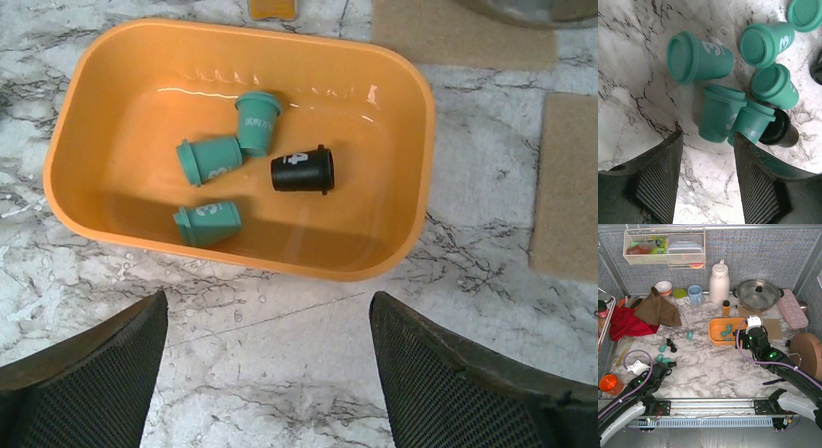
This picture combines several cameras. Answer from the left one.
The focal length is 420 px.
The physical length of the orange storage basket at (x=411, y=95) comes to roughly 24.3 cm.
